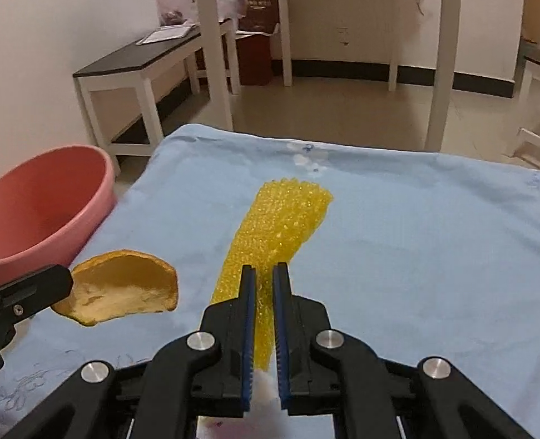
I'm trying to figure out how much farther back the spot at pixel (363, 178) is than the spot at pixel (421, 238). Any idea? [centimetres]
Around 6.8 centimeters.
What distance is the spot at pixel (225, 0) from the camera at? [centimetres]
Around 144.0 centimeters.
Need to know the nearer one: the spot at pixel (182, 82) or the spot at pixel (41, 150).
The spot at pixel (41, 150).
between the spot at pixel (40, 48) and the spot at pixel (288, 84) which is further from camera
The spot at pixel (288, 84).
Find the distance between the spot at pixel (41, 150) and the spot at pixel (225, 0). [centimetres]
Around 114.3 centimeters.
